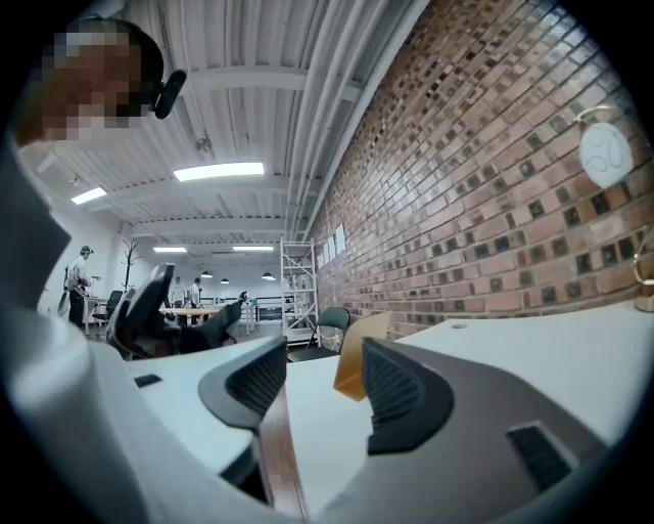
Pick the farther one: the surface at x=439, y=259 or the surface at x=435, y=332. Answer: surface at x=439, y=259
The surface at x=367, y=275: more than 820 millimetres from the lens or not? True or false? Answer: True.
Need depth of the surface at x=211, y=202 from the camera. Measure in mm. Roughly is fine. Answer: 2749
How far is the surface at x=417, y=295 from me, looking through this camera (mm)? Roughly is fine. Answer: 685
Could you estimate how far the surface at x=339, y=222 is from the camera (mm)? Roughly is fine. Answer: 1667
How far away from the viewer does the surface at x=340, y=265 sit (mm)? Roughly is fine. Answer: 1652
